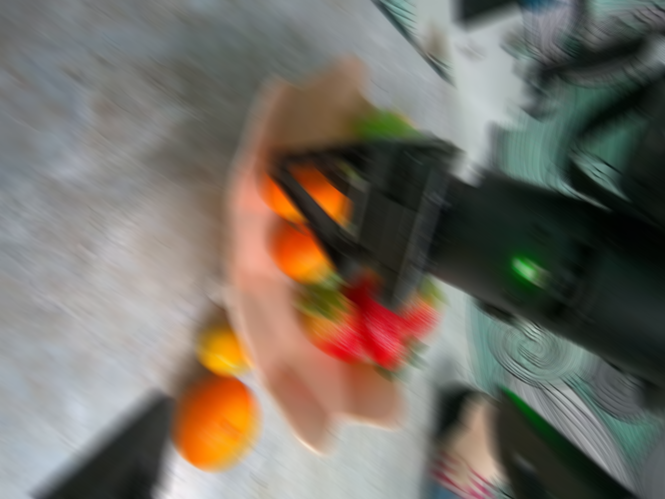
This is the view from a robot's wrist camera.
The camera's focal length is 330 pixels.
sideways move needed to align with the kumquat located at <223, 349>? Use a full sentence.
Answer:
To line the gripper up with the kumquat located at <223, 349>, it needs to move 0.064 m left.
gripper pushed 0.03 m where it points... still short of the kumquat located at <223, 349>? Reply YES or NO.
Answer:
YES.
